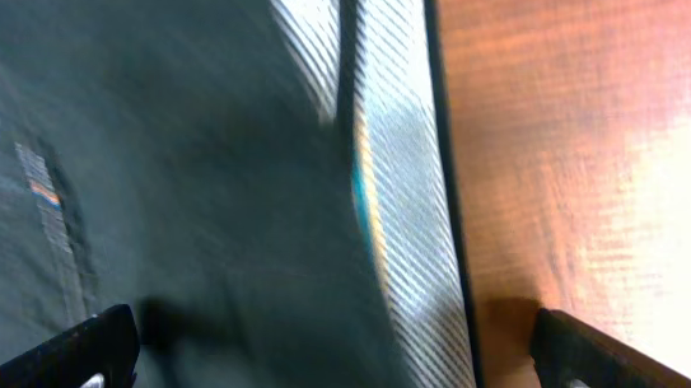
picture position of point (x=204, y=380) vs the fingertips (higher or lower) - Lower.
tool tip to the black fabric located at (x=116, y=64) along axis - 3.7 cm.
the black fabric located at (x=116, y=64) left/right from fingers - 5.9 cm left.
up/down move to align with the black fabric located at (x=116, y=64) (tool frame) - 5.3 cm up.
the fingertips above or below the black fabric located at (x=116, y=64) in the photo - Below.
